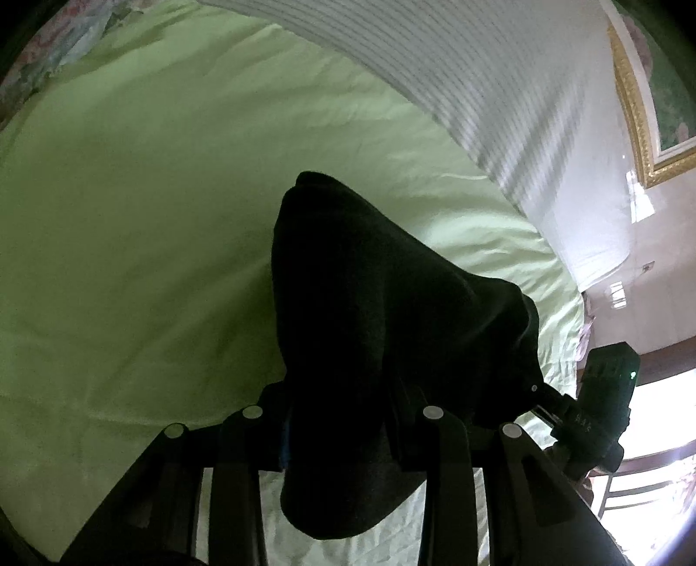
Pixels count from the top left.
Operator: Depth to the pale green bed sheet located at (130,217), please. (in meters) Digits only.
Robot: 0.114
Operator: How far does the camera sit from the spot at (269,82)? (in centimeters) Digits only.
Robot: 16.9
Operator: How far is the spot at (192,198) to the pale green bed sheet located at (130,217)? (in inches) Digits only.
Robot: 1.6
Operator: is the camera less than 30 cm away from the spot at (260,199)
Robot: Yes.
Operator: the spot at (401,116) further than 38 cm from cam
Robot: No.
